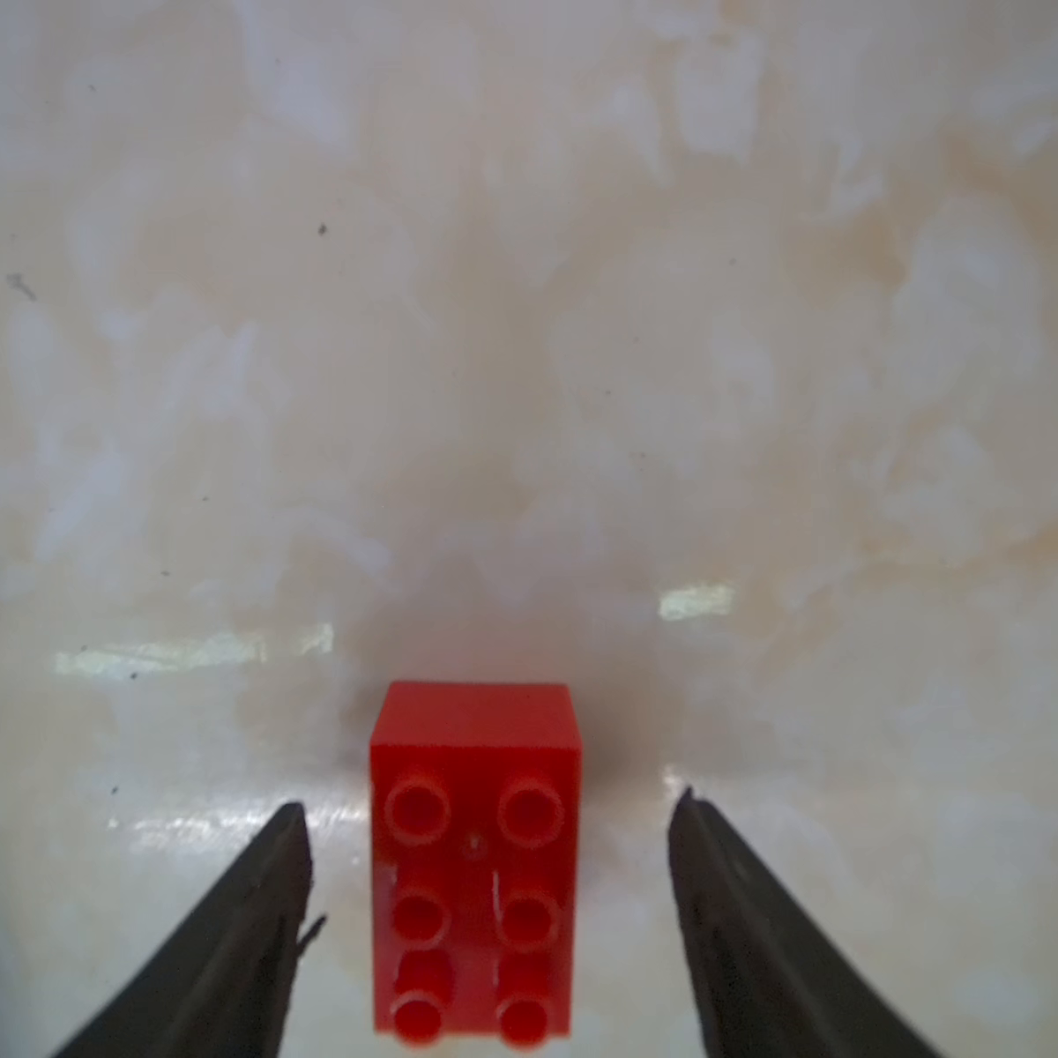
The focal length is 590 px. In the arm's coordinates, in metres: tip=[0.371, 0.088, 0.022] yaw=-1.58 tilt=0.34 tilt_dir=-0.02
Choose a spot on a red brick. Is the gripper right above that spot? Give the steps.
Red brick: at (473, 860)
Going straight down, the gripper lands at: (500, 850)
Error right in the image ≈ -0.004 m
Error up in the image ≈ 0.006 m
Image right, in the arm's axes = (cos(yaw), sin(yaw)) = (cos(-1.58), sin(-1.58)) = (-0.009, -1.000)
Image up, in the arm's axes = (-sin(yaw), cos(yaw)) = (1.000, -0.009)
Move = error right × image right + error up × image up = -0.004 × (-0.009, -1.000) + 0.006 × (1.000, -0.009) = (0.006, 0.004) m
Target = tip + move = (0.371, 0.088) + (0.006, 0.004) = (0.377, 0.092) m
Length of the move = √(0.006² + 0.004²) = 0.007 m
Lined up (within 0.02 m)? 0.007 < 0.02, so yes
